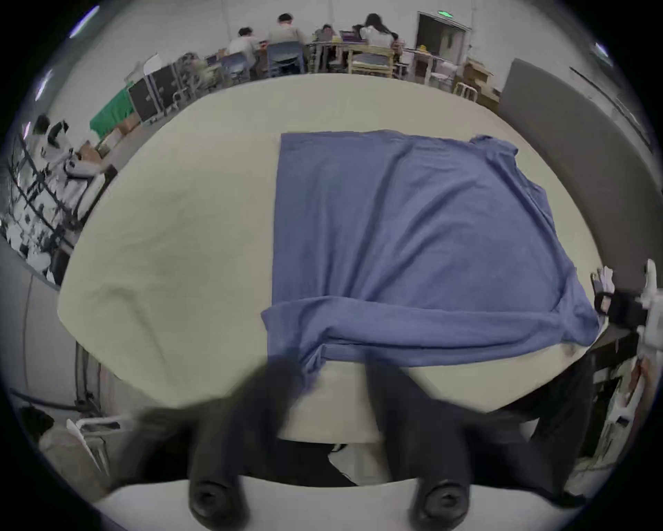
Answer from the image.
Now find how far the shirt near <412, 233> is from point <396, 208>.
4.8 cm

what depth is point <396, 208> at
26.6 cm

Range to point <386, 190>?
28.2 cm

